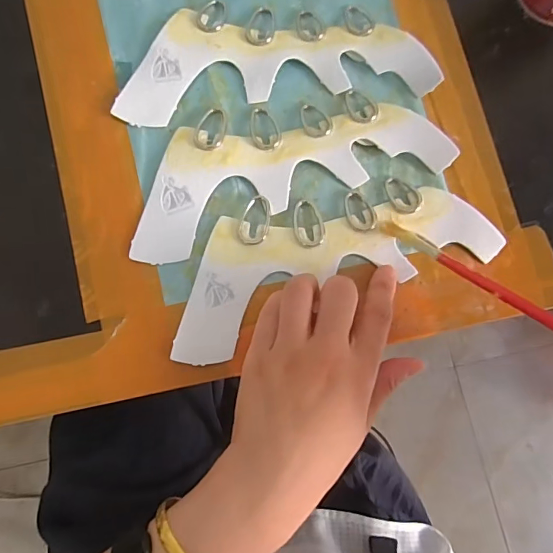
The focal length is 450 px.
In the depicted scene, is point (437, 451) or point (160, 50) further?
point (437, 451)

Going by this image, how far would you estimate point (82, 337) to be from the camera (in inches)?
10.77

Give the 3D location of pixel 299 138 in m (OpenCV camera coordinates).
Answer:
(0.014, -0.093, 0.313)

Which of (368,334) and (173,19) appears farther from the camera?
(173,19)

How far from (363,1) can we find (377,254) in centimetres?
18.8

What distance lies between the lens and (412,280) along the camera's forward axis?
12.19 inches

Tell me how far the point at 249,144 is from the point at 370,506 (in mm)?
330

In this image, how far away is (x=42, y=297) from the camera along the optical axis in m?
0.279

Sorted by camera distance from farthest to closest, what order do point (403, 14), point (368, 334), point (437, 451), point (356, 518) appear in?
point (437, 451)
point (356, 518)
point (403, 14)
point (368, 334)

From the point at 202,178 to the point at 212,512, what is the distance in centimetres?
20.1

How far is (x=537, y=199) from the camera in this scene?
1.104 ft

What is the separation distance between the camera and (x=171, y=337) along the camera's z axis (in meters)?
0.281

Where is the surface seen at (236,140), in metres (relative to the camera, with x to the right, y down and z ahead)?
(-0.028, -0.091, 0.306)

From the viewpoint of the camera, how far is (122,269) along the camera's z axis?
28.6 cm

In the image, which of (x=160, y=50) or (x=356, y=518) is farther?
(x=356, y=518)

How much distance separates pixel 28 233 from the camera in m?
0.290

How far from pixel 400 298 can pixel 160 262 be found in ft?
0.523

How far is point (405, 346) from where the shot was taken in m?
1.066

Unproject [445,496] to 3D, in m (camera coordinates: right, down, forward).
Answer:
(0.369, 0.490, 1.048)

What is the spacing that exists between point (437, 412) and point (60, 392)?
3.183ft

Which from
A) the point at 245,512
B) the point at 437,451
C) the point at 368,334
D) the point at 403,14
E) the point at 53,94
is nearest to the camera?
the point at 245,512

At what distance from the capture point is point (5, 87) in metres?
0.294

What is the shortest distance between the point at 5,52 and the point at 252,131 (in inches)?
7.12
